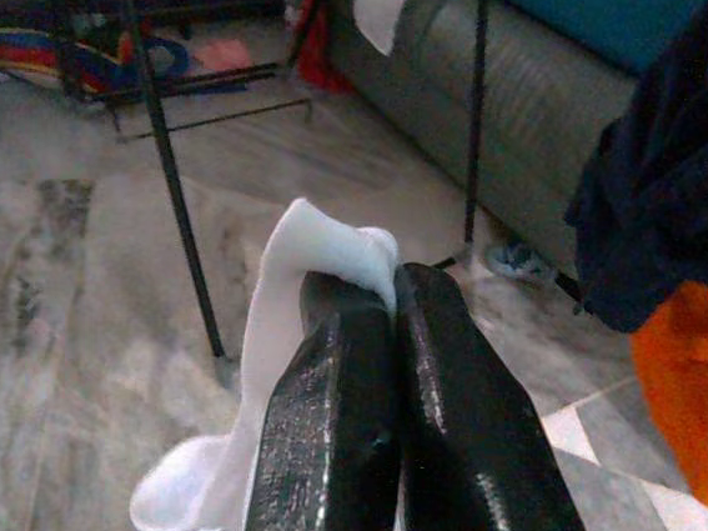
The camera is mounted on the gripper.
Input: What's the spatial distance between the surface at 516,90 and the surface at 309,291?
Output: About 86.7 cm
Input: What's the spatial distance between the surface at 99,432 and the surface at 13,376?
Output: About 16.3 cm
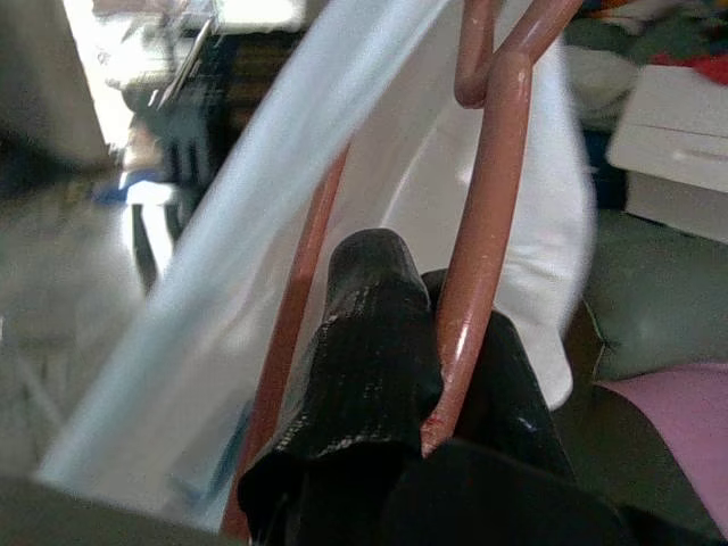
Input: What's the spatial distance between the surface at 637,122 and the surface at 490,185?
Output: About 99.1 cm
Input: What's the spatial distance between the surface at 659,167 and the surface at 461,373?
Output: About 98.0 cm
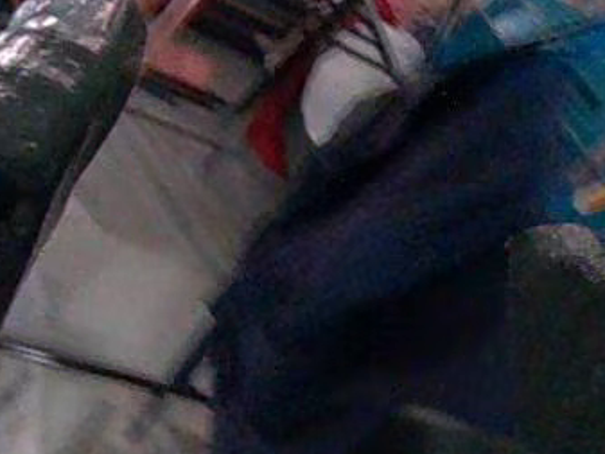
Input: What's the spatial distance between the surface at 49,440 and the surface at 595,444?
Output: About 89.2 cm
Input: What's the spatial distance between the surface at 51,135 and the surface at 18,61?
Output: About 0.9 cm
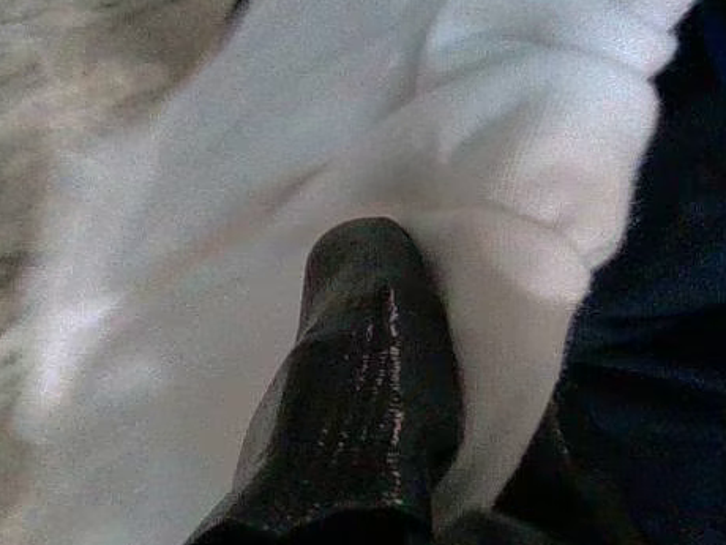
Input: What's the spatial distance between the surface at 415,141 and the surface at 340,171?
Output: About 2.6 cm
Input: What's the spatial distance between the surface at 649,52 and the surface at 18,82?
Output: About 90.7 cm
